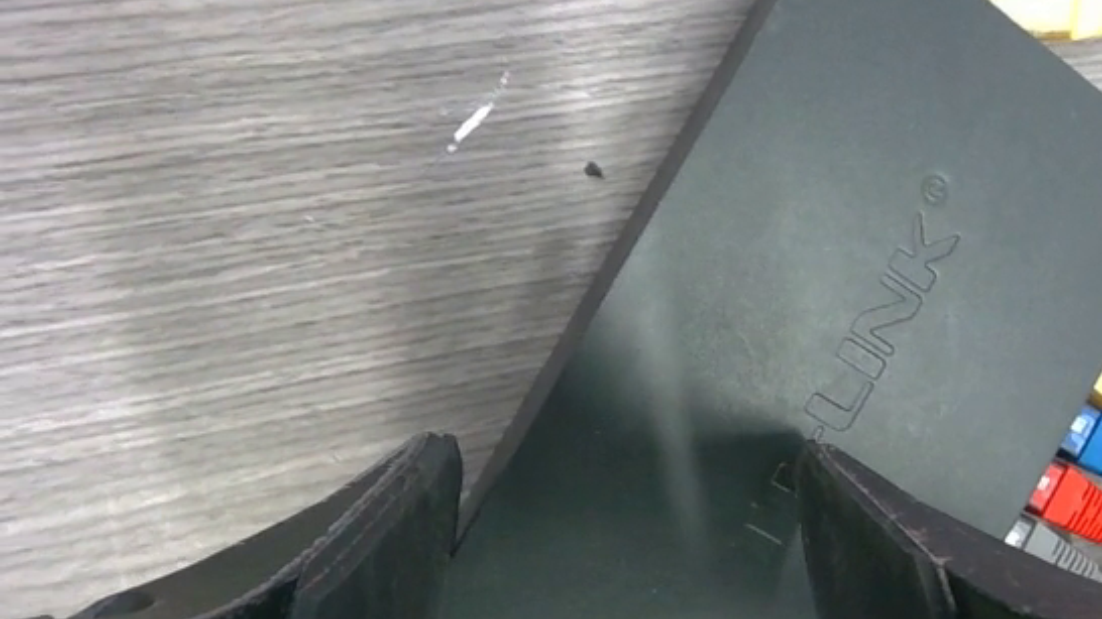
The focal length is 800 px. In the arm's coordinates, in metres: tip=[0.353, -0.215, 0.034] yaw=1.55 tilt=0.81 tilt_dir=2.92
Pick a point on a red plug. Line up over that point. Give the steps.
Red plug: pixel (1064, 501)
Where the gripper would land: (630, 462)
Gap right in the picture ≈ 0.108 m
Gap up in the picture ≈ -0.018 m
Picture right, in the arm's axes = (cos(yaw), sin(yaw)) = (cos(1.55), sin(1.55)) = (0.021, 1.000)
Picture up, in the arm's axes = (-sin(yaw), cos(yaw)) = (-1.000, 0.021)
Move = gap right × picture right + gap up × picture up = 0.108 × (0.021, 1.000) + (-0.018) × (-1.000, 0.021) = (0.020, 0.108) m
Target = tip + move = (0.353, -0.215) + (0.020, 0.108) = (0.373, -0.107) m
Distance to move = √(0.020² + 0.108²) = 0.110 m
Already lined up (within 0.02 m)? 0.110 ≥ 0.02, so no
